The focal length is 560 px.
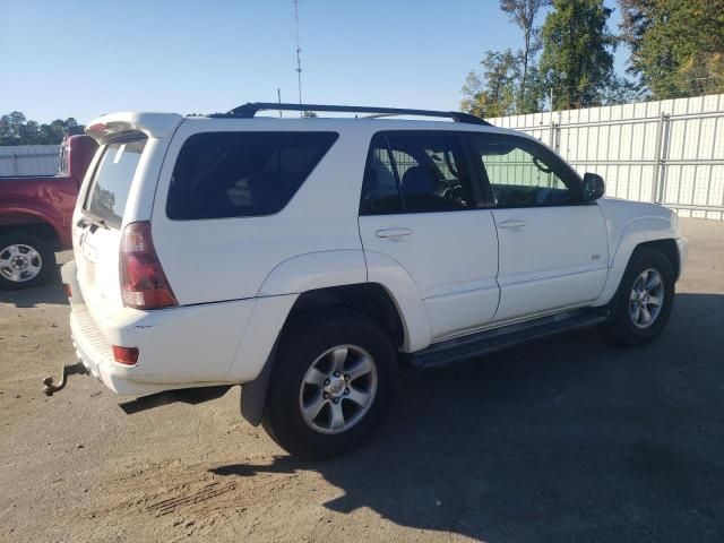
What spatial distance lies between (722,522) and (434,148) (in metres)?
2.57

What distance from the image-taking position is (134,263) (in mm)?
2660

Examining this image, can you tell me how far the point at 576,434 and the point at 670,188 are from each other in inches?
453

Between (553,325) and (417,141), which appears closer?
(417,141)

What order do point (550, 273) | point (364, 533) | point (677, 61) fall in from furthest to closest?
point (677, 61), point (550, 273), point (364, 533)

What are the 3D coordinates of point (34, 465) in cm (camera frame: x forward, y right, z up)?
(332, -193, -114)

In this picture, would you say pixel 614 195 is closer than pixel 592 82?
Yes

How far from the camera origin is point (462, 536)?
263cm

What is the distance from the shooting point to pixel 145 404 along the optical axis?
2953mm

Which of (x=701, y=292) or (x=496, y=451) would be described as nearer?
(x=496, y=451)

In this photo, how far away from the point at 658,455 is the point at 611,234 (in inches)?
74.6

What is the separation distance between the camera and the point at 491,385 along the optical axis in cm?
432

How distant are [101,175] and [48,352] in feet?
8.10

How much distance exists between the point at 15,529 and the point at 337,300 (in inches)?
77.4

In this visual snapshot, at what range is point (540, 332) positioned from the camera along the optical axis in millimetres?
4156

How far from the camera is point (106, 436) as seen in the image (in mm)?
3664

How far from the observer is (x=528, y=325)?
165 inches

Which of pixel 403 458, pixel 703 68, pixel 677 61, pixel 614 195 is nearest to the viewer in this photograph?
pixel 403 458

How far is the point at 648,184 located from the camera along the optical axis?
527 inches

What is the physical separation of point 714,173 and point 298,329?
39.9 feet

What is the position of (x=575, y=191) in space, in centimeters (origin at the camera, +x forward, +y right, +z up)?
(435, 164, 61)

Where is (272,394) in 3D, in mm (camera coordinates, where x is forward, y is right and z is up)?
(3023, -482, -658)

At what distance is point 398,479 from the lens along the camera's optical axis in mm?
3111
